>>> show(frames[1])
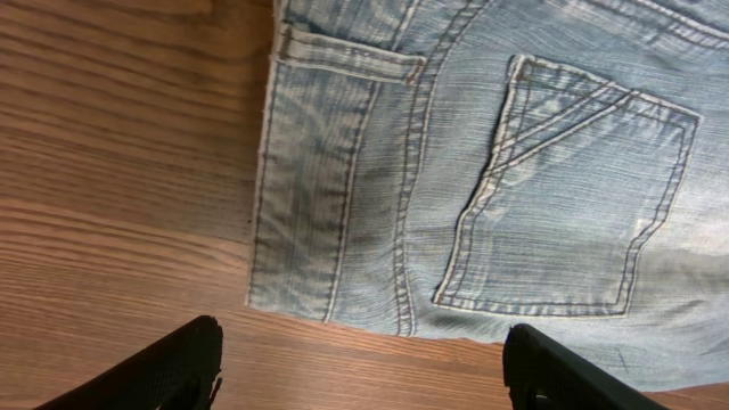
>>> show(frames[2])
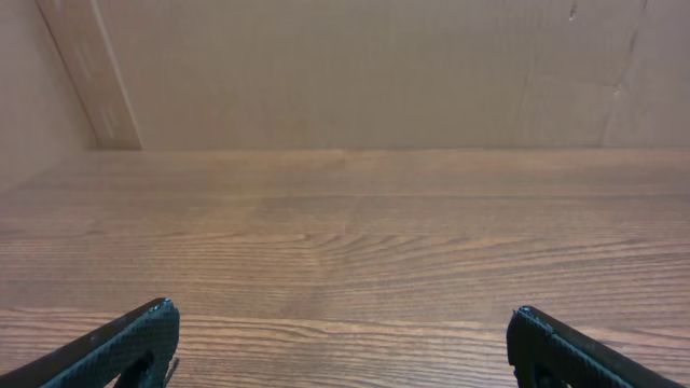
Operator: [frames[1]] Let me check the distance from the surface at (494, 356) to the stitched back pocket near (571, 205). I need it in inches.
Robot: The surface at (494, 356) and the stitched back pocket near (571, 205) sit about 5.5 in from each other.
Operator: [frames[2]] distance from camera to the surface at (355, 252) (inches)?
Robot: The distance from the camera to the surface at (355, 252) is 14.8 in.
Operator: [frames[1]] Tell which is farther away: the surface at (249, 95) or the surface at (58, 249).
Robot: Seen from the camera, of the surface at (249, 95) and the surface at (58, 249) the further one is the surface at (58, 249).
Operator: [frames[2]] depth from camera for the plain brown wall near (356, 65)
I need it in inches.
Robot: The plain brown wall near (356, 65) appears at a camera distance of 21.6 in.
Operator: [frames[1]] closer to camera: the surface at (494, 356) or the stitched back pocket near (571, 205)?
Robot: Of the stitched back pocket near (571, 205) and the surface at (494, 356), the one nearer the lens is the stitched back pocket near (571, 205).
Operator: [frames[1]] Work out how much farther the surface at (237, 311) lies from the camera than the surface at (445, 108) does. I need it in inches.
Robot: The depth of the surface at (237, 311) exceeds that of the surface at (445, 108) by 2.7 in.
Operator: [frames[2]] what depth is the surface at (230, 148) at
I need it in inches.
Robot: The depth of the surface at (230, 148) is 24.9 in.
